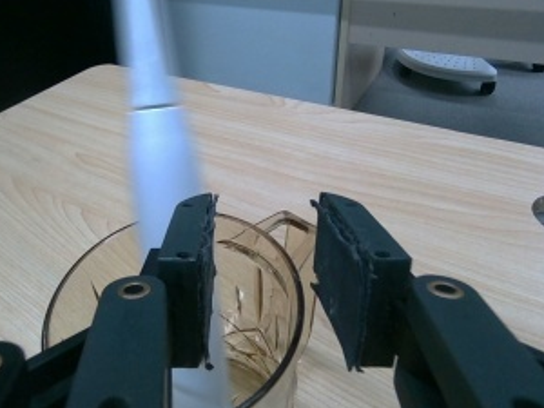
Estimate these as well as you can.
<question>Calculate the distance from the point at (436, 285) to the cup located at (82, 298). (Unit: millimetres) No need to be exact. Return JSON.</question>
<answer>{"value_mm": 109}</answer>
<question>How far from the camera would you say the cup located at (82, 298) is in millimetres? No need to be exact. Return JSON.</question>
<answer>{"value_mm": 127}</answer>
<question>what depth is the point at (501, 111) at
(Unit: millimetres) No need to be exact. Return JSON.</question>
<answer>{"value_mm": 1609}</answer>
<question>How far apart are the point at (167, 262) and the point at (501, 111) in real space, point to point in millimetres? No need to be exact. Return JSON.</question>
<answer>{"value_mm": 1820}</answer>
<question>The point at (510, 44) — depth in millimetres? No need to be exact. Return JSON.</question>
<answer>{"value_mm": 1158}</answer>
